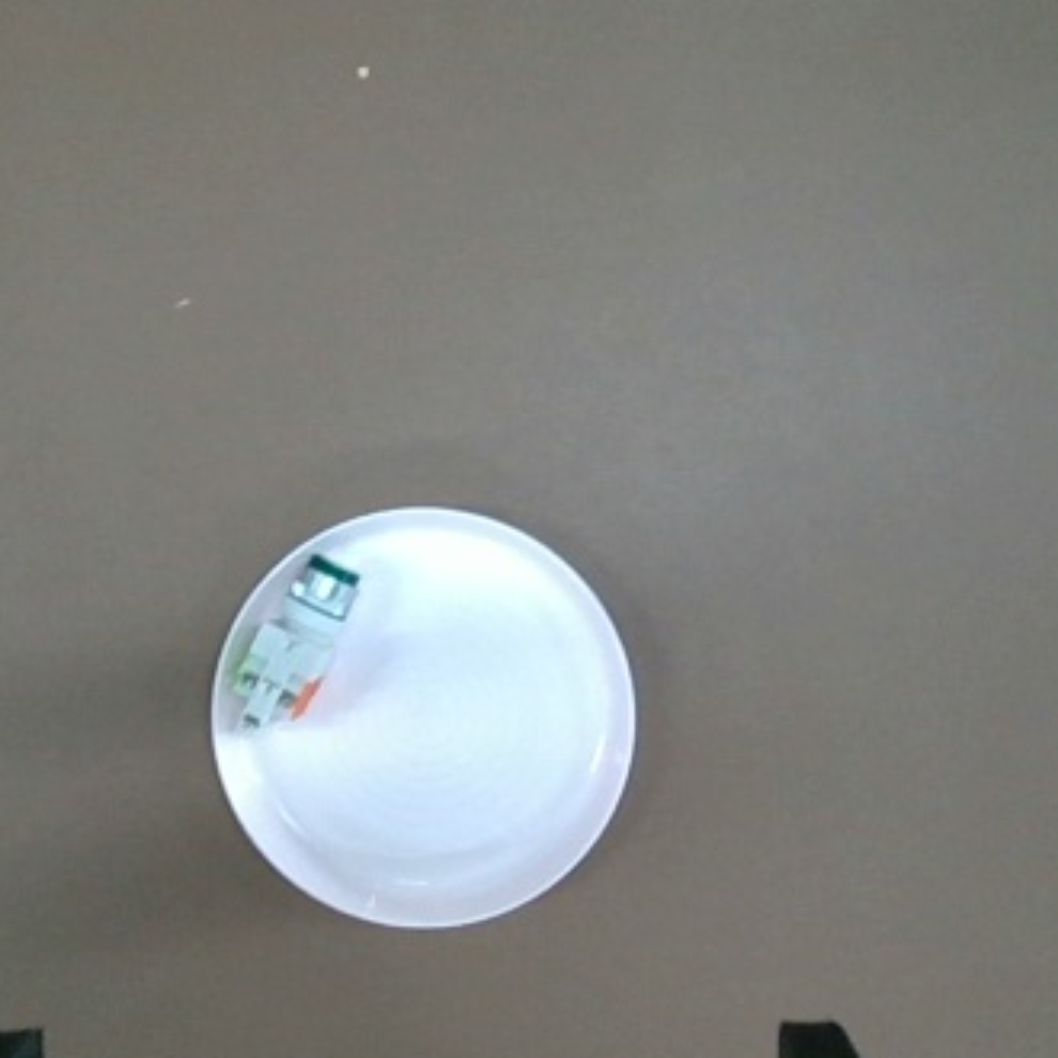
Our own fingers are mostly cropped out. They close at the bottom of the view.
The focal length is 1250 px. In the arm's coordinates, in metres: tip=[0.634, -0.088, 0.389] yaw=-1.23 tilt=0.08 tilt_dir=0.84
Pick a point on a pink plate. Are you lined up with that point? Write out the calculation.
Pink plate: pixel (440, 726)
Where the gripper would land: (496, 692)
Gap right in the picture: about -0.025 m
Gap up in the picture: about -0.014 m
Picture right, in the arm's axes = (cos(yaw), sin(yaw)) = (cos(-1.23), sin(-1.23)) = (0.334, -0.942)
Picture up, in the arm's axes = (-sin(yaw), cos(yaw)) = (0.942, 0.334)
Move = gap right * picture right + gap up * picture up = -0.025 * (0.334, -0.942) + (-0.014) * (0.942, 0.334) = (-0.022, 0.019) m
Goal = tip + move = (0.634, -0.088) + (-0.022, 0.019) = (0.612, -0.069) m
Length of the move = sqrt((-0.022)^2 + 0.019^2) = 0.029 m
Lined up (within 0.02 m)? 0.029 >= 0.02, so no
